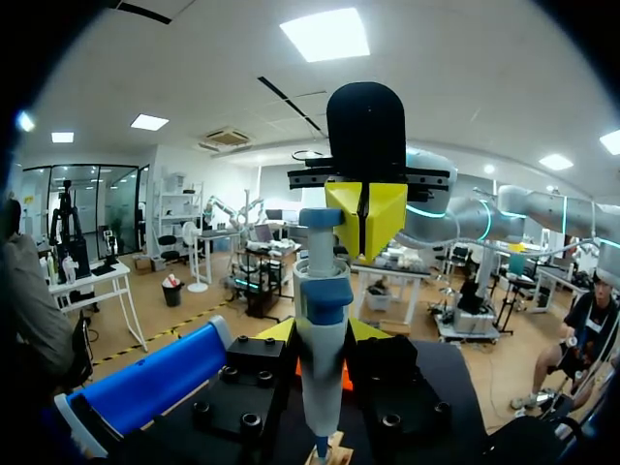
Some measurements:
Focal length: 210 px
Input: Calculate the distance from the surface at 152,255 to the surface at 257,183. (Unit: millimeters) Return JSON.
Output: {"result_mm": 3999}
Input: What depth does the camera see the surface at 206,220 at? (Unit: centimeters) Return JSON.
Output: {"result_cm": 270.1}
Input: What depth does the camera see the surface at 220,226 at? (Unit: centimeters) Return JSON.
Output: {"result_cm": 328.7}
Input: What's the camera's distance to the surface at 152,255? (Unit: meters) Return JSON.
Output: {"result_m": 3.430}
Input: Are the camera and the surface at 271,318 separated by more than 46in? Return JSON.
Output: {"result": true}
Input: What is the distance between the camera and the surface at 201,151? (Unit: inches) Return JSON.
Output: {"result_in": 164.0}
